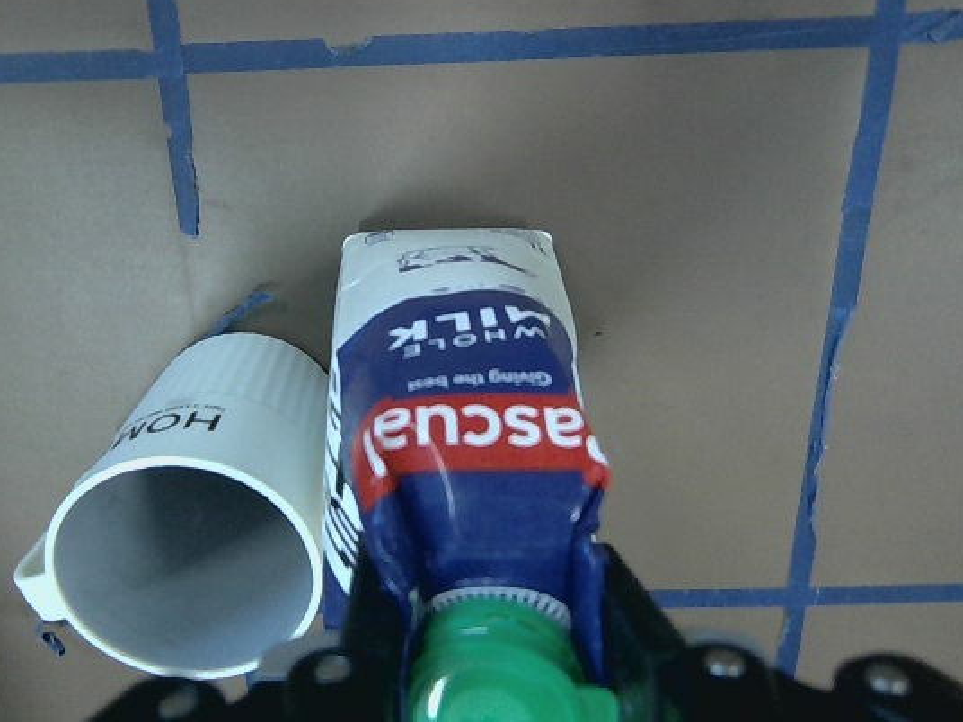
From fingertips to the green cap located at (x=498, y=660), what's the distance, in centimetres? 3.1
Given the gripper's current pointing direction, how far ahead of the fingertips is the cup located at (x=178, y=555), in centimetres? 14.3
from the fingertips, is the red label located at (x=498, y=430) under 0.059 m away yes
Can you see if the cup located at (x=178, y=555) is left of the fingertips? yes
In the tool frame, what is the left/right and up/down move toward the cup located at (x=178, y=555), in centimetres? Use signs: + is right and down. -10.5, 5.3
